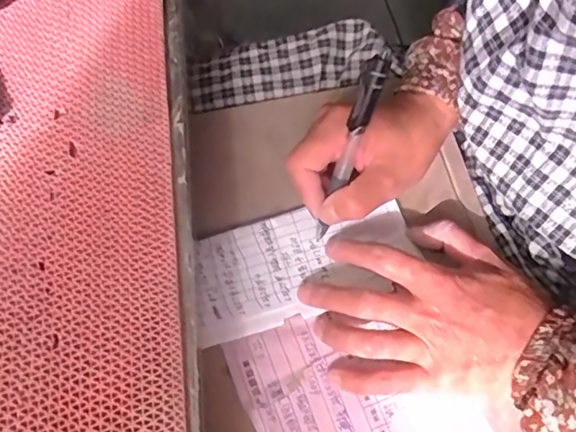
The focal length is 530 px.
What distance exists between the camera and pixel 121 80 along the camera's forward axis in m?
0.380

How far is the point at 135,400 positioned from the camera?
29.6 cm

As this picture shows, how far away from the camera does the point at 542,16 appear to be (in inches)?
9.53

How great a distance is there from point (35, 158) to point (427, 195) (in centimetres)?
28.4

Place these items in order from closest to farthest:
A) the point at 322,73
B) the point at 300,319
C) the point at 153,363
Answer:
the point at 153,363
the point at 300,319
the point at 322,73

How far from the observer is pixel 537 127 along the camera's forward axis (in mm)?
308

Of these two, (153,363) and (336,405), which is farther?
(336,405)

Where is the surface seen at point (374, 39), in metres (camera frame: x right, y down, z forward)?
(0.072, -0.146, 0.444)

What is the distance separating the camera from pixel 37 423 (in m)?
0.291

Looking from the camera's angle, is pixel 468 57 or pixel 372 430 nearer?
pixel 468 57

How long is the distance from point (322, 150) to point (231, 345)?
146mm

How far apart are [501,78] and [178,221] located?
208 millimetres

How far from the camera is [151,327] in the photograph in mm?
312

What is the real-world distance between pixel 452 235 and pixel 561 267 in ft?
0.264

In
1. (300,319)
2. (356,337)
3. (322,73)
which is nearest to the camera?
(356,337)

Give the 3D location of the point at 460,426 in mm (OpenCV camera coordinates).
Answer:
(112, 137, 351)

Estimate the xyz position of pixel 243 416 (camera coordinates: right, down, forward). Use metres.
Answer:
(-0.030, 0.134, 0.357)

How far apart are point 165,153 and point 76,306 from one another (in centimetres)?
11.3

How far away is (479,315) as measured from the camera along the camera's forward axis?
332mm

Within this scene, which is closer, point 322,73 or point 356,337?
point 356,337

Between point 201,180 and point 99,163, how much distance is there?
89mm

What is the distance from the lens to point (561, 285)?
373 mm

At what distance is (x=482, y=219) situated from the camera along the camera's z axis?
1.329ft
